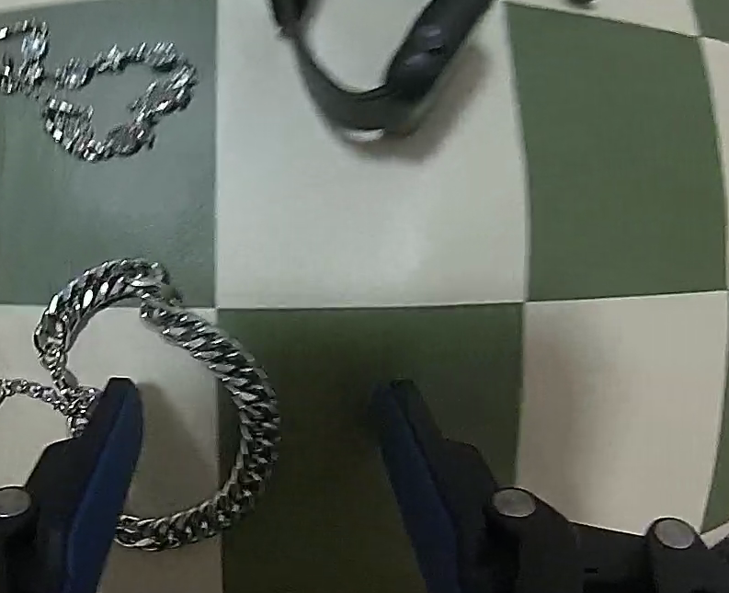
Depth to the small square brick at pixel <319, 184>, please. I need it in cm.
I can't find the small square brick in this picture.
